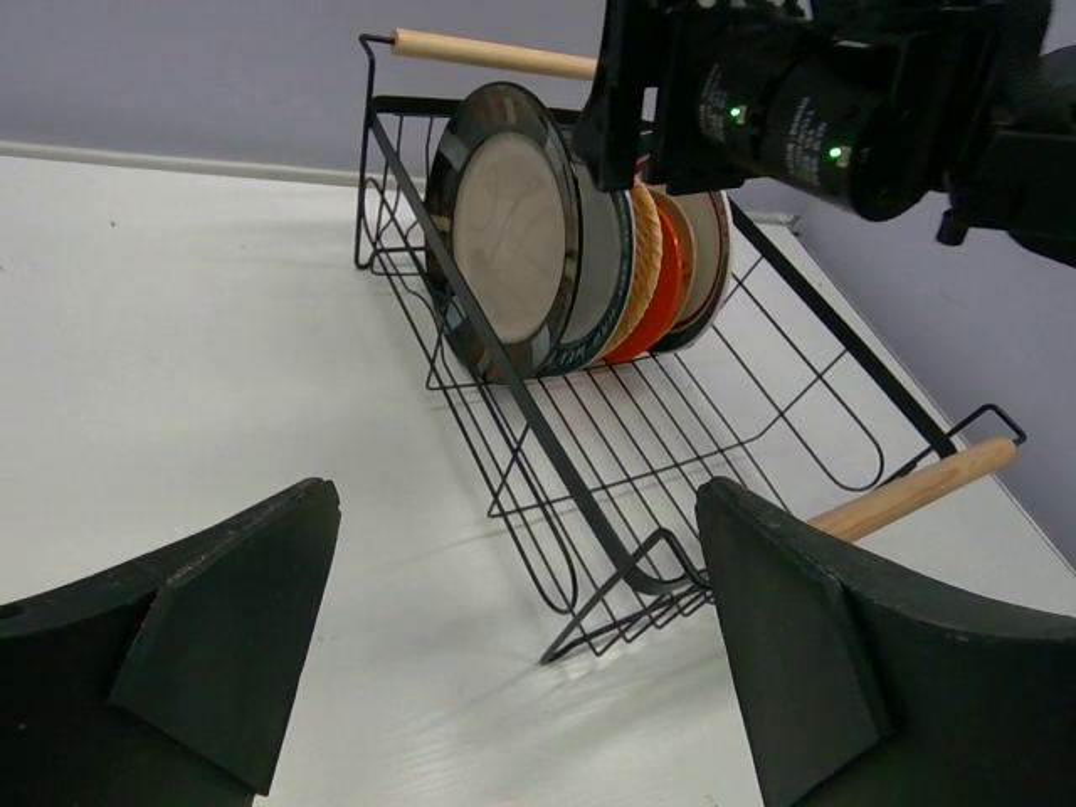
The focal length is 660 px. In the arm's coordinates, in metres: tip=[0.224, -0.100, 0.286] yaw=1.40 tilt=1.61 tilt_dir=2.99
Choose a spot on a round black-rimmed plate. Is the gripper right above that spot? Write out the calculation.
Round black-rimmed plate: at (501, 189)
Spot straight below the gripper: (360, 774)
Gap right in the image ≈ 0.021 m
Gap up in the image ≈ 0.375 m
Image right, in the arm's axes = (cos(yaw), sin(yaw)) = (cos(1.40), sin(1.40)) = (0.170, 0.985)
Image up, in the arm's axes = (-sin(yaw), cos(yaw)) = (-0.985, 0.170)
Move = gap right * image right + gap up * image up = 0.021 * (0.170, 0.985) + 0.375 * (-0.985, 0.170) = (-0.366, 0.084) m
Goal = tip + move = (0.224, -0.100) + (-0.366, 0.084) = (-0.142, -0.016) m
Length of the move = sqrt((-0.366)^2 + 0.084^2) = 0.376 m
Lined up (within 0.02 m)? 0.376 >= 0.02, so no
